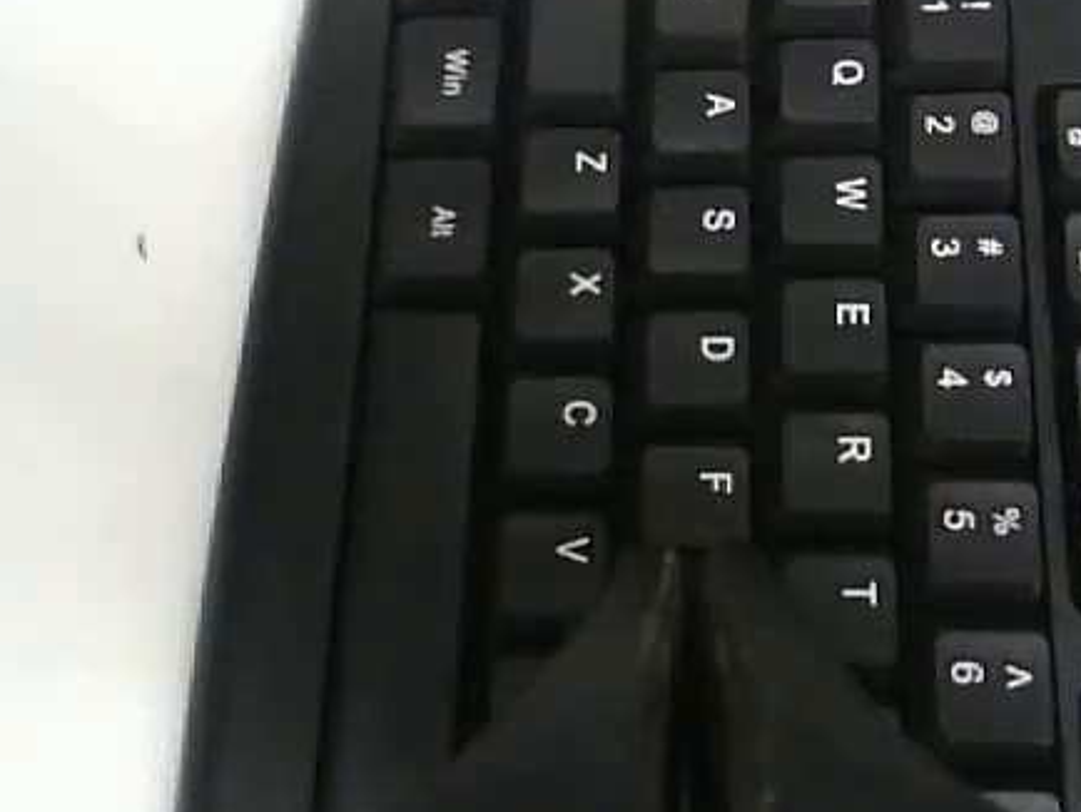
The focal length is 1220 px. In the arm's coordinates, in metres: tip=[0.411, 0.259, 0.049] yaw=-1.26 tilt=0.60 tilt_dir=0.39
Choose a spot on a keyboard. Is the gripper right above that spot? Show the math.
Keyboard: pixel (770, 203)
Spot straight below the gripper: (694, 687)
Gap right in the picture ≈ 0.010 m
Gap up in the picture ≈ 0.068 m
Picture right, in the arm's axes = (cos(yaw), sin(yaw)) = (cos(-1.26), sin(-1.26)) = (0.306, -0.952)
Picture up, in the arm's axes = (-sin(yaw), cos(yaw)) = (0.952, 0.306)
Move = gap right × picture right + gap up × picture up = 0.010 × (0.306, -0.952) + 0.068 × (0.952, 0.306) = (0.068, 0.011) m
Goal = tip + move = (0.411, 0.259) + (0.068, 0.011) = (0.479, 0.270) m
Distance to move = √(0.068² + 0.011²) = 0.069 m
Lined up (within 0.02 m)? 0.069 ≥ 0.02, so no
